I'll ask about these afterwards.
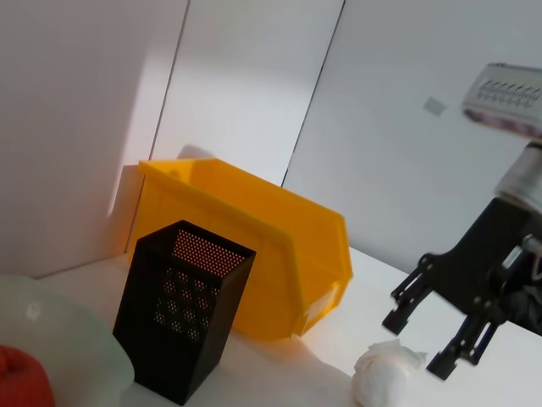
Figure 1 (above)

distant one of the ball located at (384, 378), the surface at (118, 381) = ball located at (384, 378)
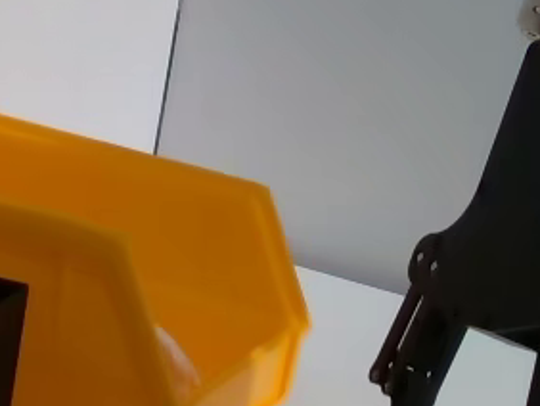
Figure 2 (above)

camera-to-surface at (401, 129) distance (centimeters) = 84.6
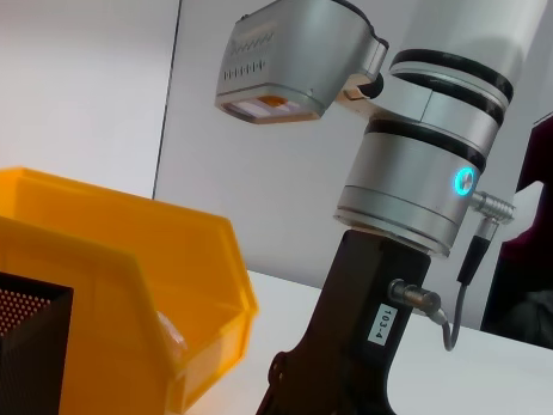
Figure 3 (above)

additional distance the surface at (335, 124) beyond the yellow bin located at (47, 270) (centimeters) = 39.1
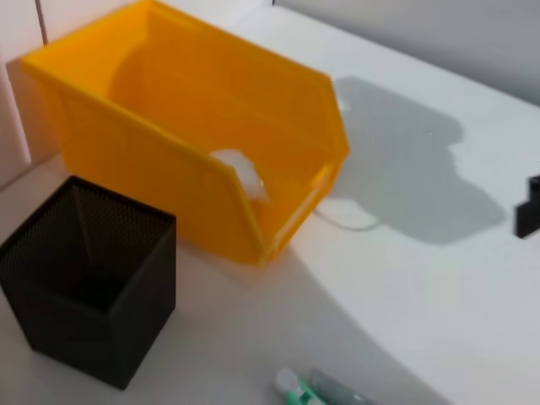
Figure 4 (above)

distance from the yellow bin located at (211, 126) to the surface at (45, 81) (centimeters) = 16.5
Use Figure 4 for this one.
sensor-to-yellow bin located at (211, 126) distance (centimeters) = 49.4
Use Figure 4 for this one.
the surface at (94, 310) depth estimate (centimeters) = 26.2
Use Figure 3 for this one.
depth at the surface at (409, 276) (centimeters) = 32.8
